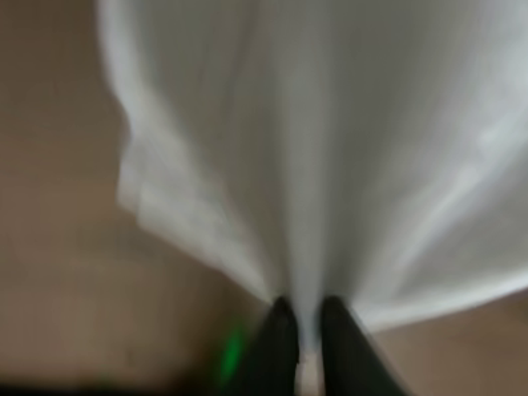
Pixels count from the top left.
### distance from camera to the white cloth located at (426, 99)?
15.6 centimeters

### lateral/vertical alignment correction for the white cloth located at (426, 99)
right 4.3 centimeters; up 2.5 centimeters

